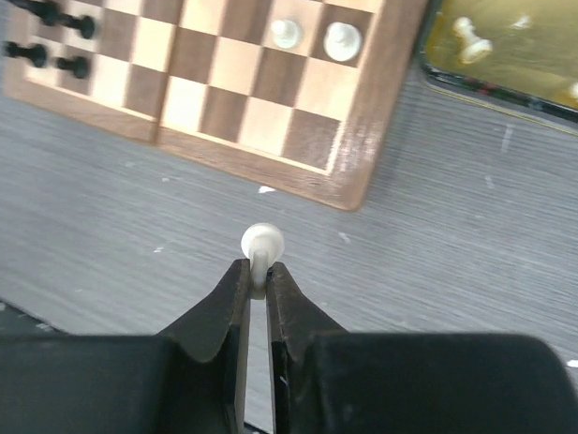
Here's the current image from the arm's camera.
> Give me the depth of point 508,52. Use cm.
Approximately 23.6 cm.
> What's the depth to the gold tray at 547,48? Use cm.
Somewhere near 23.0 cm.
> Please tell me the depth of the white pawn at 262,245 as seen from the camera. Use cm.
Estimated at 15.8 cm.
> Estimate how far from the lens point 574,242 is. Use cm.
The depth is 24.7 cm.
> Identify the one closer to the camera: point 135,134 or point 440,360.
Point 440,360 is closest.
